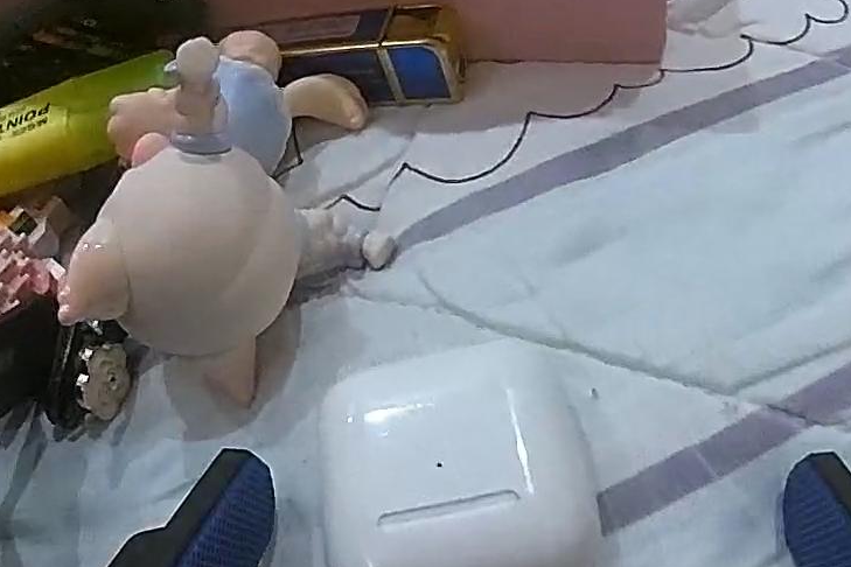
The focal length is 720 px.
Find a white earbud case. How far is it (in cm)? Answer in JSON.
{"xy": [457, 487], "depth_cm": 10.1}
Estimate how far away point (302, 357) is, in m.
0.13
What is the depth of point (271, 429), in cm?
12.6
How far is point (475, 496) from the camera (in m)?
0.10
